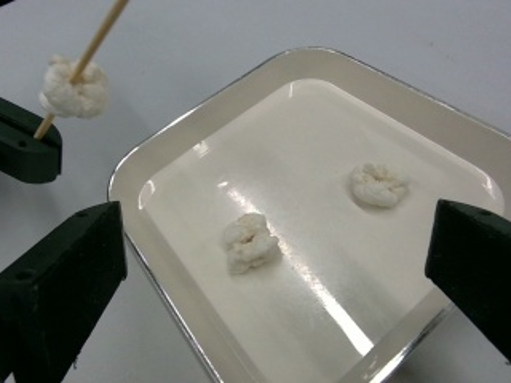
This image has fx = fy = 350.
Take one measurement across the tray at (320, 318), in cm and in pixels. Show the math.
True size ≈ 15.1 cm
Edges: (175, 317), (478, 121)
Size in pixels = √((478 − 175)² + (317 − 121)²) = 361 px
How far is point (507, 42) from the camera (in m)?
0.200
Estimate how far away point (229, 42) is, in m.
0.257
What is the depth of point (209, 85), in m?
0.232
